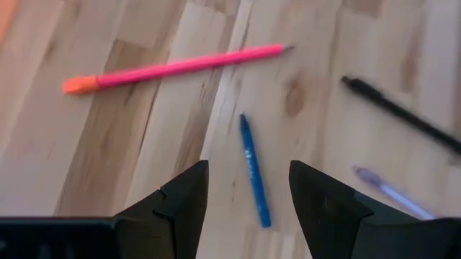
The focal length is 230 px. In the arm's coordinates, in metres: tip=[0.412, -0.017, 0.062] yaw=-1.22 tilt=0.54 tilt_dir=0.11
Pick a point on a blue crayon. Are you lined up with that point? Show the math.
Blue crayon: at (255, 170)
Spot straight below the gripper: (232, 172)
Offset right in the picture ≈ 0.017 m
Offset up in the picture ≈ 0.001 m
Picture right, in the arm's axes = (cos(yaw), sin(yaw)) = (cos(-1.22), sin(-1.22)) = (0.344, -0.939)
Picture up, in the arm's axes = (-sin(yaw), cos(yaw)) = (0.939, 0.344)
Move = offset right * picture right + offset up * picture up = 0.017 * (0.344, -0.939) + 0.001 * (0.939, 0.344) = (0.007, -0.016) m
Goal = tip + move = (0.412, -0.017) + (0.007, -0.016) = (0.419, -0.033) m
Distance to move = sqrt(0.007^2 + (-0.016)^2) = 0.017 m
Lined up (within 0.02 m)? 0.017 < 0.02, so yes
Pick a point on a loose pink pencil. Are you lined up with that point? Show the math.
Loose pink pencil: at (173, 68)
Spot straight below the gripper: (232, 172)
Offset right in the picture ≈ -0.046 m
Offset up in the picture ≈ 0.080 m
Picture right, in the arm's axes = (cos(yaw), sin(yaw)) = (cos(-1.22), sin(-1.22)) = (0.344, -0.939)
Picture up, in the arm's axes = (-sin(yaw), cos(yaw)) = (0.939, 0.344)
Move = offset right * picture right + offset up * picture up = -0.046 * (0.344, -0.939) + 0.080 * (0.939, 0.344) = (0.059, 0.071) m
Goal = tip + move = (0.412, -0.017) + (0.059, 0.071) = (0.471, 0.054) m
Distance to move = sqrt(0.059^2 + 0.071^2) = 0.092 m
Lined up (within 0.02 m)? 0.092 >= 0.02, so no
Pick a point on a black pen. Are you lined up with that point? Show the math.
Black pen: at (403, 117)
Spot straight below the gripper: (232, 172)
Offset right in the picture ≈ 0.157 m
Offset up in the picture ≈ 0.048 m
Picture right, in the arm's axes = (cos(yaw), sin(yaw)) = (cos(-1.22), sin(-1.22)) = (0.344, -0.939)
Picture up, in the arm's axes = (-sin(yaw), cos(yaw)) = (0.939, 0.344)
Move = offset right * picture right + offset up * picture up = 0.157 * (0.344, -0.939) + 0.048 * (0.939, 0.344) = (0.099, -0.131) m
Goal = tip + move = (0.412, -0.017) + (0.099, -0.131) = (0.511, -0.148) m
Distance to move = sqrt(0.099^2 + (-0.131)^2) = 0.164 m
Lined up (within 0.02 m)? 0.164 >= 0.02, so no
